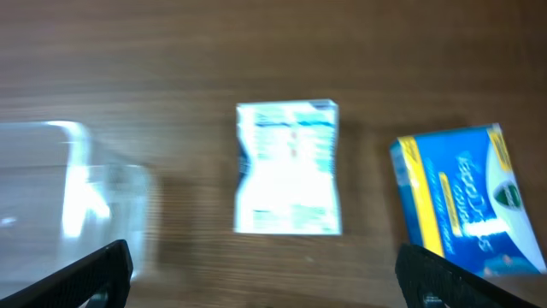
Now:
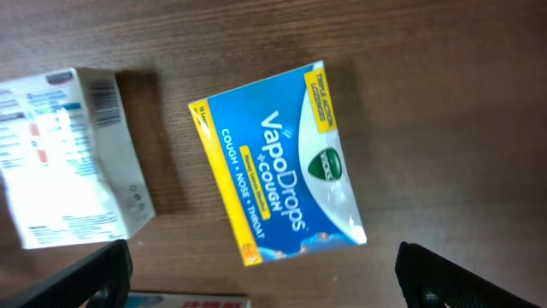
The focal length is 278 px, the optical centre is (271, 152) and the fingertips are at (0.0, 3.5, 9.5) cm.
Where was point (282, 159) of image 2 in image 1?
[472, 185]
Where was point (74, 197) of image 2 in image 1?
[310, 189]
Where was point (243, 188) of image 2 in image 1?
[438, 204]
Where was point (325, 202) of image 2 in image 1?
[508, 225]
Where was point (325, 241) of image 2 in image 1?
[507, 264]
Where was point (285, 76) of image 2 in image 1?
[474, 129]
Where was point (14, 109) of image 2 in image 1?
[280, 119]
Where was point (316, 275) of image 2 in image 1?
out of view
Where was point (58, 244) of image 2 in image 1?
[271, 231]
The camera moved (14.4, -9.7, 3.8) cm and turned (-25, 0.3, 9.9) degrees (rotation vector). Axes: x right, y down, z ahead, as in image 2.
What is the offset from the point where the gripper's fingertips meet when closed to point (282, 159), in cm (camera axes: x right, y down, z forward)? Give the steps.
In image 1: (472, 185)
Lens distortion: small
With the camera's turn undone = (472, 185) rotated by (25, -0.3, -9.9) degrees = (477, 22)
Shift in x = 477 - 282 = 195 px
Pixels from centre = 477 - 271 = 206 px
Depth = (focal length * move right - pixels from centre * move ahead) / shift = (278 * 14.4 - 206 * 3.8) / 195 = (4003.2 - 782.8) / 195 = 3220.4 / 195 = 16.5 cm
Right of the camera = (x - centre x) * depth / focal length = (282 - 271) * 16.5 / 278 = 0.7 cm
Down from the camera = (y - centre y) * depth / focal length = (159 - 152) * 16.5 / 278 = 0.4 cm
From the fingertips = (right, down, depth) - fingertips = (0.7, 0.4, 16.5) - (0.0, 3.5, 9.5) = (0.7, -3.1, 7.0) cm
Between the fingers? no
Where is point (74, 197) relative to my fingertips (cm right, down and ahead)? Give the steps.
In image 1: (310, 189)
Lens distortion: small
With the camera's turn undone = (310, 189) rotated by (25, -0.3, -9.9) degrees = (305, 58)
Shift in x = 305 - 74 = 231 px
Pixels from centre = 305 - 271 = 34 px
Depth = (focal length * move right - pixels from centre * move ahead) / shift = (278 * 14.4 - 34 * 3.8) / 231 = (4003.2 - 129.2) / 231 = 3874 / 231 = 16.8 cm
Right of the camera = (x - centre x) * depth / focal length = (74 - 271) * 16.8 / 278 = -11.9 cm
Down from the camera = (y - centre y) * depth / focal length = (197 - 152) * 16.8 / 278 = 2.7 cm
From the fingertips = (right, down, depth) - fingertips = (-11.9, 2.7, 16.8) - (0.0, 3.5, 9.5) = (-11.9, -0.8, 7.3) cm
Between the fingers? no
